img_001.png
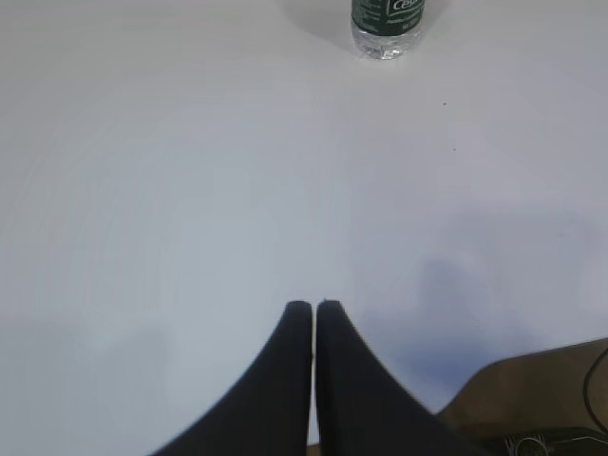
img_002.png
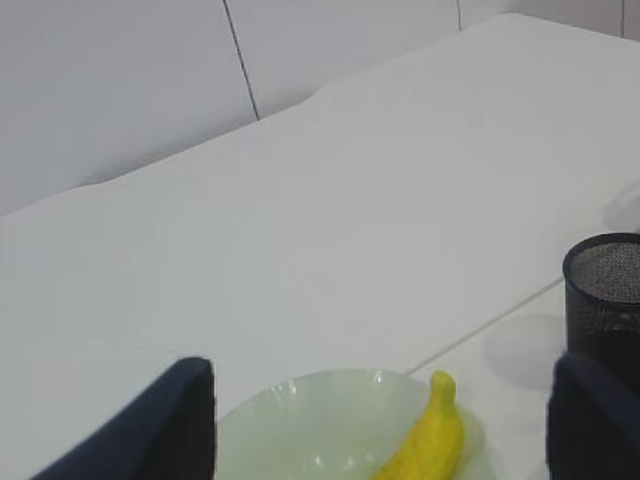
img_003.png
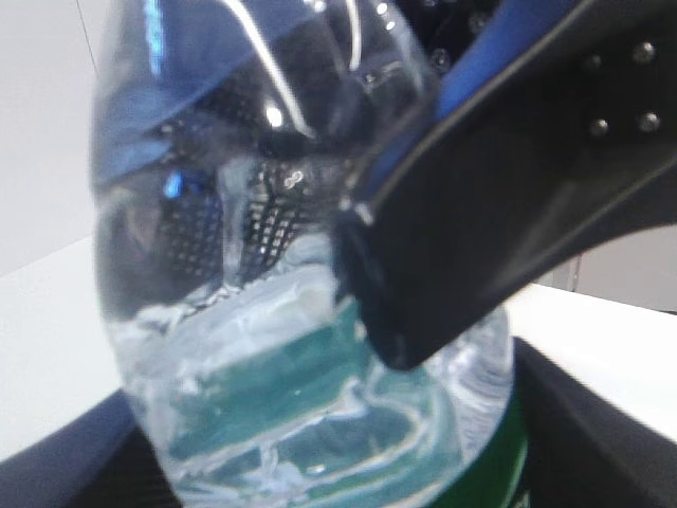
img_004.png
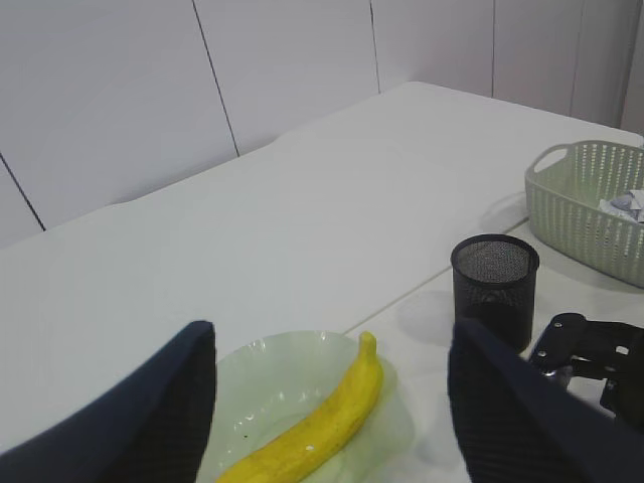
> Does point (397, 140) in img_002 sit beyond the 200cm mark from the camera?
no
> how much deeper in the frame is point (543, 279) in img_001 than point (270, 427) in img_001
Around 24.7cm deeper.
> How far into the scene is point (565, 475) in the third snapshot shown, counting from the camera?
I'd estimate 8.5cm.
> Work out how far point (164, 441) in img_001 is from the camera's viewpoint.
29.1cm from the camera.
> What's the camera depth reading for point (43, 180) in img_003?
The camera is 91.2cm from point (43, 180) in img_003.
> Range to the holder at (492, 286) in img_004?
I'd estimate 47.4cm.
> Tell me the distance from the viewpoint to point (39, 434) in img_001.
That's 29.6cm.
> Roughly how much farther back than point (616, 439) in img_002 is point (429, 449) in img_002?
About 36.6cm.
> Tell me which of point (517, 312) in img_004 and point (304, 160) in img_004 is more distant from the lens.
Point (304, 160) in img_004, I'd say.
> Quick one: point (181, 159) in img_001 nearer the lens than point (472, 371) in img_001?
no
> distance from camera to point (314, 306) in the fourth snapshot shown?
63.5cm or so.
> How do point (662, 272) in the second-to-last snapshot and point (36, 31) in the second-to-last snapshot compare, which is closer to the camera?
Pretty sure it's point (36, 31) in the second-to-last snapshot.
